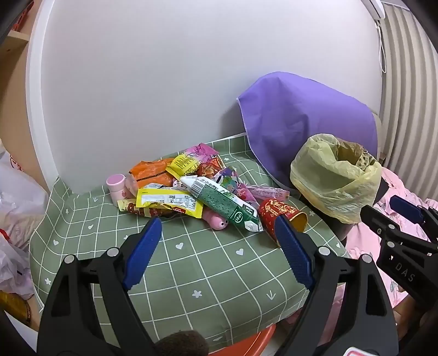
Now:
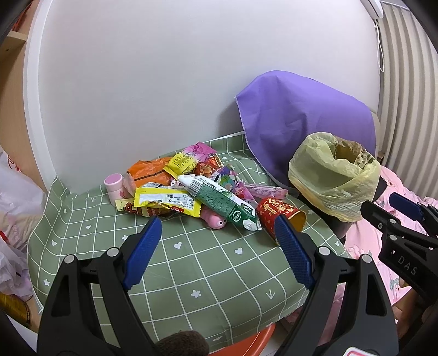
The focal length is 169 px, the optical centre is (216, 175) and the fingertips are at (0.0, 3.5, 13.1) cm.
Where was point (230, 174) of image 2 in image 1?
[232, 176]
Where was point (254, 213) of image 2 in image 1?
[256, 214]
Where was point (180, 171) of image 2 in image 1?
[182, 172]
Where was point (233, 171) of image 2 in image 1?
[235, 173]
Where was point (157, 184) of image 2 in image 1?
[159, 184]
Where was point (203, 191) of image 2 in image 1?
[205, 192]
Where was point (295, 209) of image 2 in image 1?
[296, 210]
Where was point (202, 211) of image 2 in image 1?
[204, 212]
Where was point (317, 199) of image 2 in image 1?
[318, 200]
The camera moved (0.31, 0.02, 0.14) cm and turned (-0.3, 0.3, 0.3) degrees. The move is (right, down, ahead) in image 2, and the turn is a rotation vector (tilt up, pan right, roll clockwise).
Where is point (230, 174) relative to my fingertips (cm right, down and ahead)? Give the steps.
In image 1: (232, 176)
Lens distortion: small
Corrected for the turn = (232, 176) rotated by (0.3, -0.3, -0.3) degrees = (231, 175)
Disparity in x = 231 − 230 = 1 px, too small to triangulate
Estimated depth ≈ 34.7 cm
Right of the camera = (x − centre x) × depth ÷ focal length = (230 − 216) × 34.7 ÷ 169 = 2.9 cm
Down from the camera = (y − centre y) × depth ÷ focal length = (174 − 175) × 34.7 ÷ 169 = -0.2 cm
Offset = (right, down, depth) − fingertips = (2.9, -0.2, 34.7) − (0.0, 3.5, 13.1) = (2.9, -3.7, 21.6) cm
Between the fingers? no
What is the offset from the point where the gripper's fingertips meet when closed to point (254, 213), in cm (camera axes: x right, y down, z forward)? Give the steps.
In image 1: (256, 214)
Lens distortion: small
Corrected for the turn = (256, 214) rotated by (0.3, -0.3, -0.3) degrees = (255, 213)
Disparity in x = 255 − 254 = 1 px, too small to triangulate
Estimated depth ≈ 30.9 cm
Right of the camera ≈ 7.3 cm
Down from the camera ≈ 7.1 cm
Offset = (right, down, depth) − fingertips = (7.3, 7.1, 30.9) − (0.0, 3.5, 13.1) = (7.3, 3.6, 17.8) cm
Between the fingers? no
